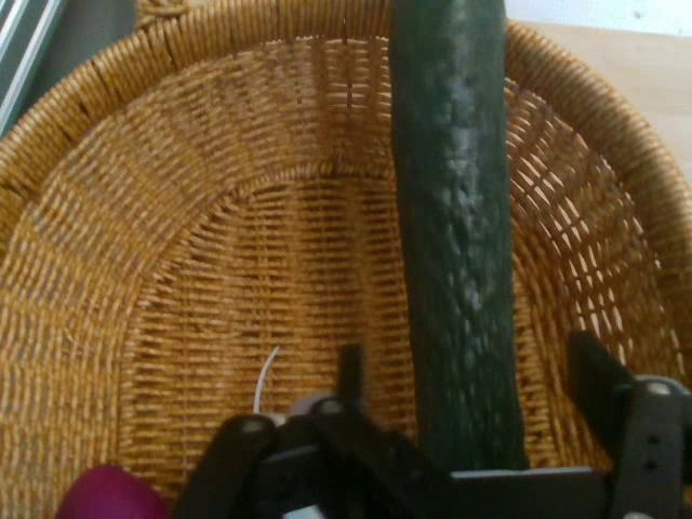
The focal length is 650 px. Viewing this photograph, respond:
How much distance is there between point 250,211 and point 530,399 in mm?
143

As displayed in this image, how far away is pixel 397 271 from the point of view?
0.280m

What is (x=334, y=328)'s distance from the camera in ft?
0.896

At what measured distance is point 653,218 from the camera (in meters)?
0.229

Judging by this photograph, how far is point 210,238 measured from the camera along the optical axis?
29.1 centimetres

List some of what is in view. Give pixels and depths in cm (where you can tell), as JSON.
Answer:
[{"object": "long dark green cucumber", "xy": [458, 217]}, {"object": "wicker basket", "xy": [162, 238], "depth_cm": 28.7}]

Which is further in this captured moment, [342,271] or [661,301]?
[342,271]

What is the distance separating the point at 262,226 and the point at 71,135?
0.277 ft

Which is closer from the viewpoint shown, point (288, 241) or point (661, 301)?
point (661, 301)

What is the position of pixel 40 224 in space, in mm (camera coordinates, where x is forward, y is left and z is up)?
(254, 118, 13)

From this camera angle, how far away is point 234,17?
260mm

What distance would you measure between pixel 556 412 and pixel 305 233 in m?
0.127

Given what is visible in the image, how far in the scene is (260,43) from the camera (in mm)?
271

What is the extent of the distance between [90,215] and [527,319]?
0.184 metres

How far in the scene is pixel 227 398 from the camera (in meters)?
0.266

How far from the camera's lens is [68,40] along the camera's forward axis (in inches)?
18.67

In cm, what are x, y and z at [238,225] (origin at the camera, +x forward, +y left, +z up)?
(29.3, 4.9, 1.5)
